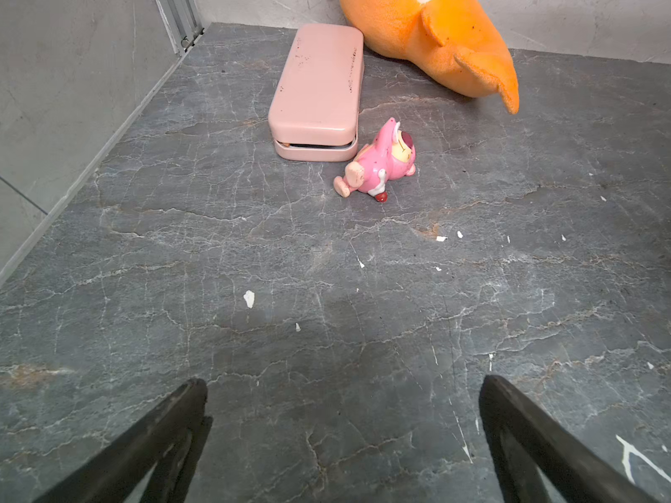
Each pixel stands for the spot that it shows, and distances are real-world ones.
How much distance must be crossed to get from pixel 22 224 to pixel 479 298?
1.036 ft

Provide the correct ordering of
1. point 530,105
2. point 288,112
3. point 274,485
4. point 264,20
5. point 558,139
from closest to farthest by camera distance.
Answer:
point 274,485
point 288,112
point 558,139
point 530,105
point 264,20

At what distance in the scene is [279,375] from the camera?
0.488ft

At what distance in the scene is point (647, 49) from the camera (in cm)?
32.9

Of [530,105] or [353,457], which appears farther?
[530,105]

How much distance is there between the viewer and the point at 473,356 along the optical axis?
0.499 ft

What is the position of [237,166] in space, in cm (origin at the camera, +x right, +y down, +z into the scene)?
(-7.7, -6.4, 22.5)

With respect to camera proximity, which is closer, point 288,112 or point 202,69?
point 288,112

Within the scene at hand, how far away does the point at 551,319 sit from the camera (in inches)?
6.36

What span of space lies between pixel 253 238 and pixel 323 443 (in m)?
0.119

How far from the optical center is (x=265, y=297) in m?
0.170

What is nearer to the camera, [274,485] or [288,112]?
[274,485]

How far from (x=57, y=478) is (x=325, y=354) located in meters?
0.126

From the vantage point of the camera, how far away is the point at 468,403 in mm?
141

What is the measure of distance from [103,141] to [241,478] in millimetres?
293

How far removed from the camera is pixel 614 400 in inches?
5.53

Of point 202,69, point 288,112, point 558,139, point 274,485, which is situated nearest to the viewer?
point 274,485

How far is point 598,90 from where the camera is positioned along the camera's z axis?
0.281 meters

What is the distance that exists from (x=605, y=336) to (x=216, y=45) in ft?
1.457

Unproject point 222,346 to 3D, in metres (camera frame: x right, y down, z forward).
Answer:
(-0.061, 0.048, 0.156)

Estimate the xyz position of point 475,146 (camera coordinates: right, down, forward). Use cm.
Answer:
(12.1, -8.4, 23.6)

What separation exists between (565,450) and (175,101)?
1.143 ft

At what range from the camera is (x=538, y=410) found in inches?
2.84
